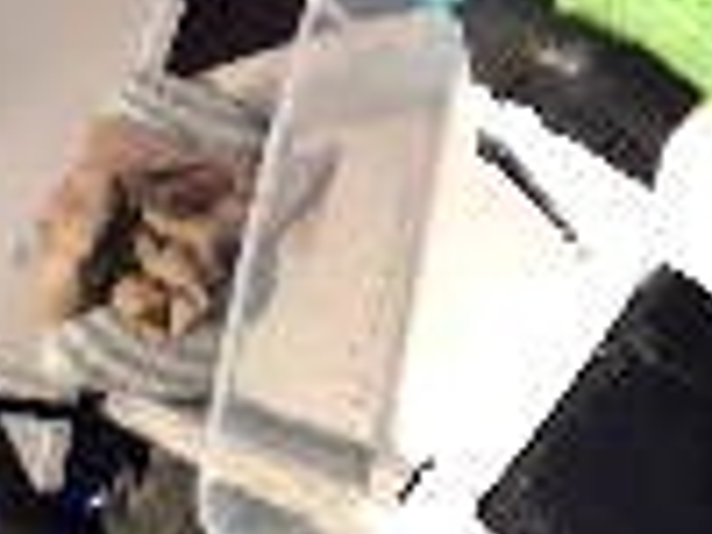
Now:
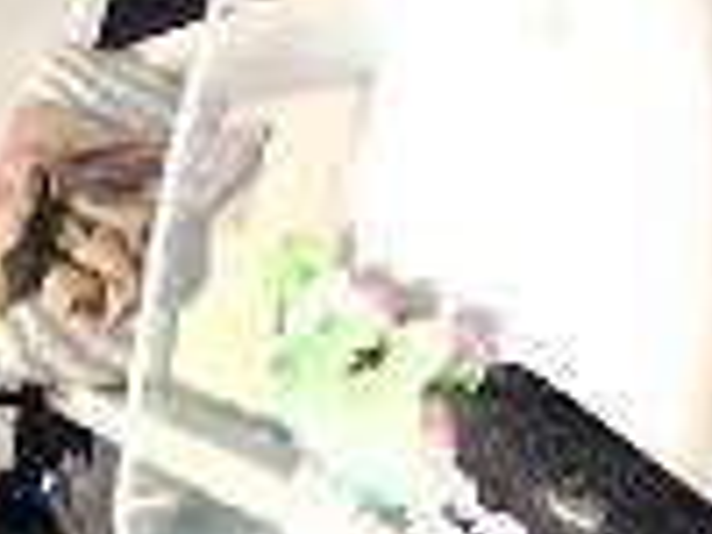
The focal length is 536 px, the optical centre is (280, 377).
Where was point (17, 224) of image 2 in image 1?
[94, 232]
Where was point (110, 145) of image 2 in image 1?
[181, 165]
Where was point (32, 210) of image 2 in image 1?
[108, 219]
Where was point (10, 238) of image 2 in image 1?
[86, 245]
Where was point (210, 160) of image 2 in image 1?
[303, 150]
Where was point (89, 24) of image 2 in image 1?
[154, 58]
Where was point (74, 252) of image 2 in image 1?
[145, 264]
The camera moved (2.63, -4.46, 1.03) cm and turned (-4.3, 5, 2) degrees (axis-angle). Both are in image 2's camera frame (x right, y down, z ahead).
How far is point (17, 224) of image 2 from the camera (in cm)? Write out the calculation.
Match in image 1: (94, 232)
Lens distortion: too large to triangulate
Estimated depth ≈ 78.6 cm
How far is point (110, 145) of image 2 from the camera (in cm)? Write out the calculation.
Match in image 1: (181, 165)
Lens distortion: too large to triangulate
Estimated depth ≈ 89.8 cm
